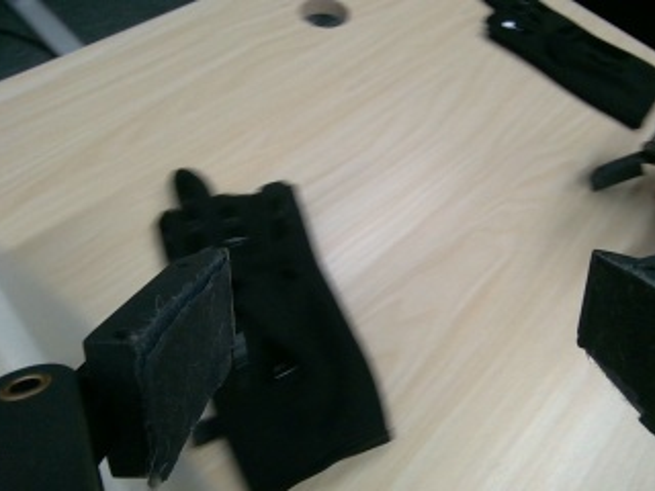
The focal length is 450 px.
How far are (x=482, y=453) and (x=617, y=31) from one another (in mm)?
478

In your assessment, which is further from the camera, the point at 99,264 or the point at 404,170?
the point at 404,170

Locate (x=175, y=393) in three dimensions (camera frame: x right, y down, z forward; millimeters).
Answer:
(-24, 23, 72)

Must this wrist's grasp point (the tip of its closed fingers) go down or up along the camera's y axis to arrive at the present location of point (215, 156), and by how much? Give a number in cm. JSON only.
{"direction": "up", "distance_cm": 7.6}

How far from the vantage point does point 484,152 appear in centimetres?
36.9

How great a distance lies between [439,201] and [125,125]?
0.25m

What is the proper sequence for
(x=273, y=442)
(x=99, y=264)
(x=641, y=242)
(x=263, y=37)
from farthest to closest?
1. (x=263, y=37)
2. (x=641, y=242)
3. (x=99, y=264)
4. (x=273, y=442)

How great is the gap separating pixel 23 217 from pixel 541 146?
15.86 inches

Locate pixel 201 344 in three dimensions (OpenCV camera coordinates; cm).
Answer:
(-2.2, 1.7, 8.0)

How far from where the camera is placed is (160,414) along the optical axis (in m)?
0.07

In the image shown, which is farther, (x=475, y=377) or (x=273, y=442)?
(x=475, y=377)

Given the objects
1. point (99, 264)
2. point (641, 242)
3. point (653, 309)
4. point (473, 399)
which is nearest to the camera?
point (653, 309)

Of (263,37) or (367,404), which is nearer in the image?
(367,404)

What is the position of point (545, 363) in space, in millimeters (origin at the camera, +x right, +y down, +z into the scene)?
(145, 78, 283)

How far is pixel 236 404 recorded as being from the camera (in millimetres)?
252

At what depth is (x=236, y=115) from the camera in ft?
1.22

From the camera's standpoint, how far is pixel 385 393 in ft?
0.88

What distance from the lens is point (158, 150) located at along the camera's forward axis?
0.35 m

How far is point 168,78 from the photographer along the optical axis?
38.6cm

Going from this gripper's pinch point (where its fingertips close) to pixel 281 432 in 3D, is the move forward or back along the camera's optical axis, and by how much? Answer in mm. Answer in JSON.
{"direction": "forward", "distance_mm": 134}

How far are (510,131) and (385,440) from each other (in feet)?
0.93

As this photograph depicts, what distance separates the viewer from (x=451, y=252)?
31.9 cm

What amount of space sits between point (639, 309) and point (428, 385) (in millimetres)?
216

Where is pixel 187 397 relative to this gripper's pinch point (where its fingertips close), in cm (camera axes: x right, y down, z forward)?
(-4.3, 1.8, -3.7)

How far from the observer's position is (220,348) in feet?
0.28

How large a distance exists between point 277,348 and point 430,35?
348 millimetres

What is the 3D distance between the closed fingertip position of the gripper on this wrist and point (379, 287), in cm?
19.2
